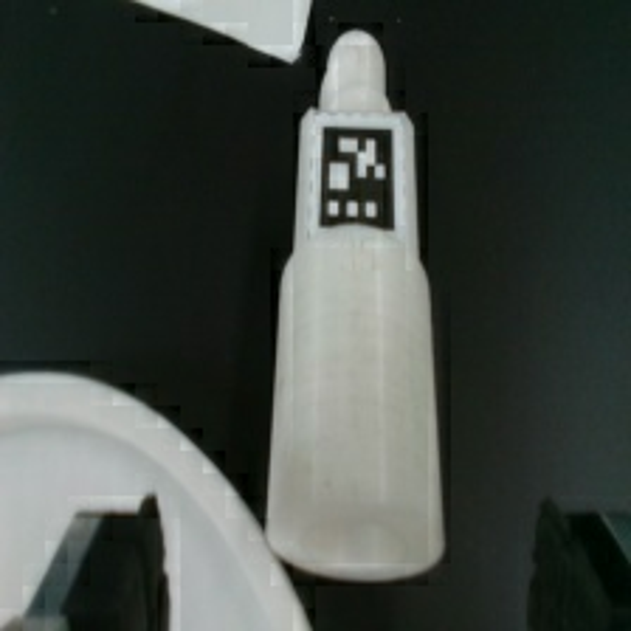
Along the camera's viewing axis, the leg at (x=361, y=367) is 0.097 meters out.
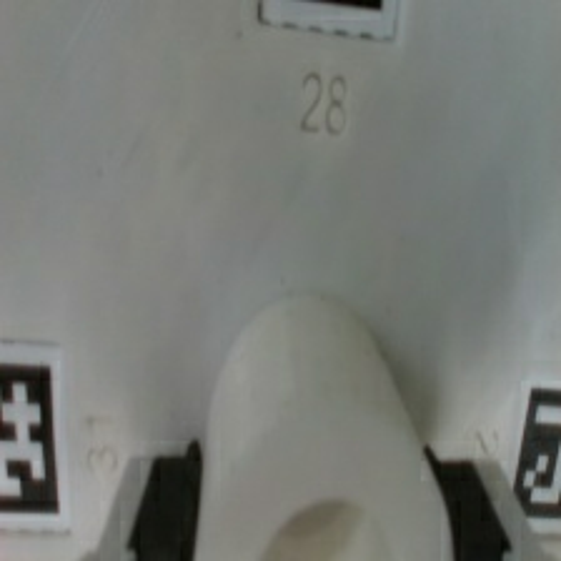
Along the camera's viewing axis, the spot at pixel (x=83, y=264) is 0.079 meters out.
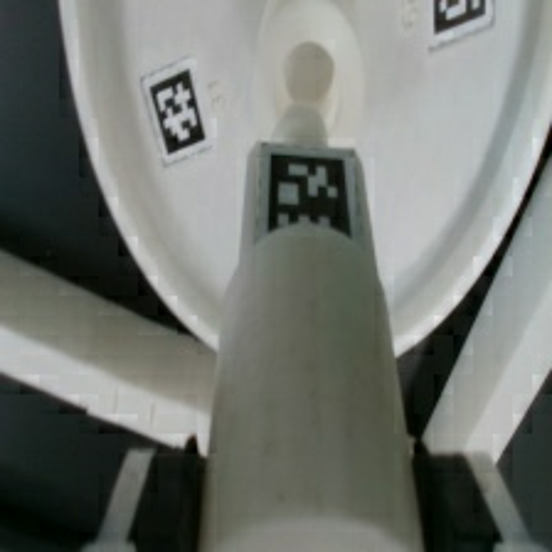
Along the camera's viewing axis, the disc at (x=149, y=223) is 0.200 meters out.
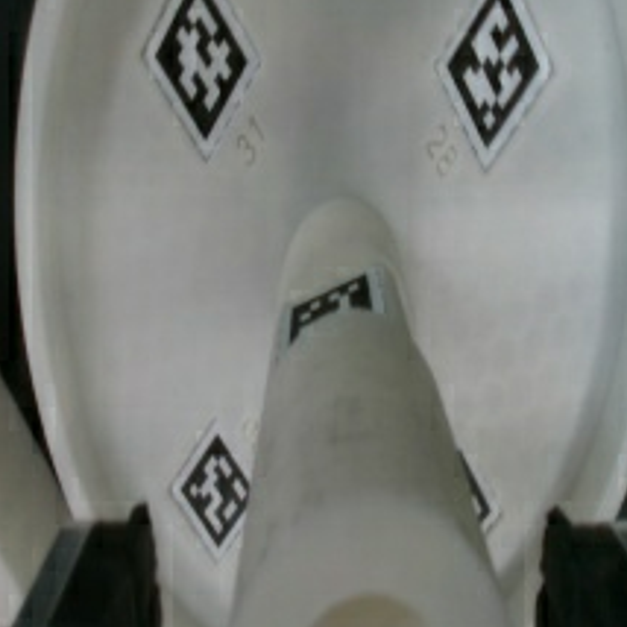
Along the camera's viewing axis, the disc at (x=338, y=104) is 0.146 meters out.
